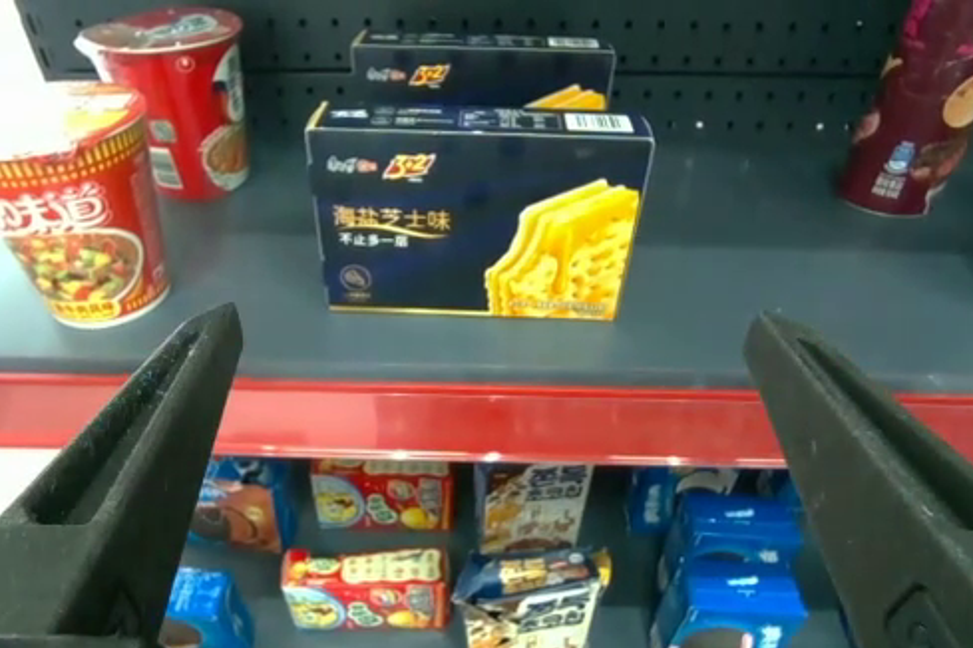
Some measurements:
In the picture, is the blue cracker box located at <209, 633> further left or further right than the chips can located at <962, 42>?
=> left
In the wrist camera image, does the navy cracker box located at <478, 199> need to be moved right or left to be at the blue cracker box located at <209, 633>?
=> left
If the robot picked up the blue cracker box located at <209, 633> and set it down at the chips can located at <962, 42>, would the object move farther from the camera or closer to the camera?
=> closer
